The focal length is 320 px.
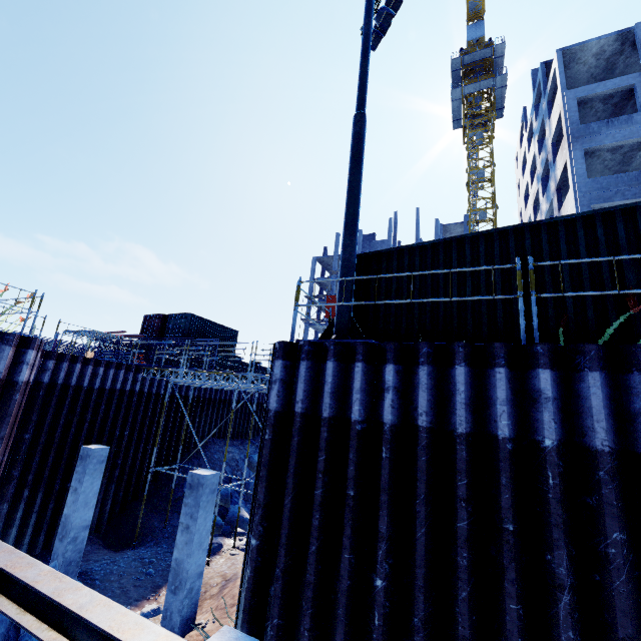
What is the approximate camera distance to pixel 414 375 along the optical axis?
4.85 m

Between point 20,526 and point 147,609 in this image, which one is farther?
point 20,526

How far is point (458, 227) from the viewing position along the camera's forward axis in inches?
2218

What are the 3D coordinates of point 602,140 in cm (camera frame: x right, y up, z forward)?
(1706, 1088, 1939)

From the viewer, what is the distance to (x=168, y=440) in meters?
18.0

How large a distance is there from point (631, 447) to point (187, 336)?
1035 inches

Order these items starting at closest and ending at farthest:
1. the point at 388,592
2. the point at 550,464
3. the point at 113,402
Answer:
the point at 550,464 < the point at 388,592 < the point at 113,402

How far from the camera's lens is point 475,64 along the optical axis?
37188 mm

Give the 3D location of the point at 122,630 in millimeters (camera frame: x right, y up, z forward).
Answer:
(-1895, -2970, 3070)

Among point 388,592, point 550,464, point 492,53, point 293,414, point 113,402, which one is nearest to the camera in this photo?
point 550,464

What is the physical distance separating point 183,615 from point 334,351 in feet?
26.8

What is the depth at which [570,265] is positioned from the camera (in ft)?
17.9

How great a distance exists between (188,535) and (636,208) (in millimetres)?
11813

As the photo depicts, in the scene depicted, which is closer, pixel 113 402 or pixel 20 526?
pixel 20 526

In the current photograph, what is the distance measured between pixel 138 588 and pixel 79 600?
10.3 meters

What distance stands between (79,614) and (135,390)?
1463 cm

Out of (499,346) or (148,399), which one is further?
(148,399)

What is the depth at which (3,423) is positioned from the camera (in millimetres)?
8508

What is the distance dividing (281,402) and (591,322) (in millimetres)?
5200

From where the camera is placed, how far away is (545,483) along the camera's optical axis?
12.6 ft

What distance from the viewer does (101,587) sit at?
35.2 feet

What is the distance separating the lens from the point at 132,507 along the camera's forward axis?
51.8 feet

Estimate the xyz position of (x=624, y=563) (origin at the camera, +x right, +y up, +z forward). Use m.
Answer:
(3.22, -2.57, 3.39)
